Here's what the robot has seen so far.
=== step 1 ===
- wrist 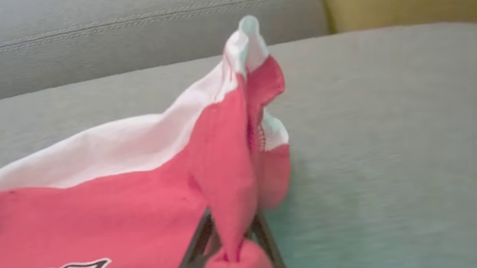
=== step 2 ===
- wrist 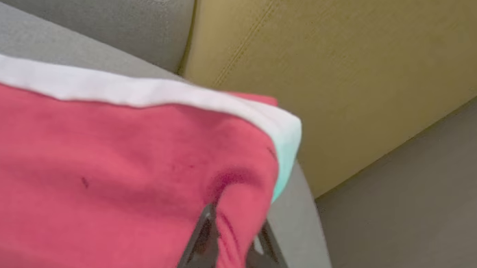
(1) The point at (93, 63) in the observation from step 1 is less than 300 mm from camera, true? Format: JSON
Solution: {"result": false}
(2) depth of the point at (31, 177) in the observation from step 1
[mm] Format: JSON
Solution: {"result_mm": 140}
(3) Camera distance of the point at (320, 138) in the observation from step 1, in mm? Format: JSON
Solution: {"result_mm": 171}
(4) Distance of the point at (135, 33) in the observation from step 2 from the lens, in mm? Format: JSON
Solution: {"result_mm": 412}
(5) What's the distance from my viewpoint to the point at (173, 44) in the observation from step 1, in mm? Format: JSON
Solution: {"result_mm": 404}
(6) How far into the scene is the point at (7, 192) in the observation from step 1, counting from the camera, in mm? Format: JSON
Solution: {"result_mm": 140}
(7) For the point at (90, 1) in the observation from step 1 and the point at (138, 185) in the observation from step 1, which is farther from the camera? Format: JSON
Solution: {"result": "point at (90, 1) in the observation from step 1"}
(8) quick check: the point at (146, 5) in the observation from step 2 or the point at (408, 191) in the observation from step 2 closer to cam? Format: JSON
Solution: {"result": "point at (146, 5) in the observation from step 2"}
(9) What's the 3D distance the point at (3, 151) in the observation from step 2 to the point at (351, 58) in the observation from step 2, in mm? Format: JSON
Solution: {"result_mm": 302}
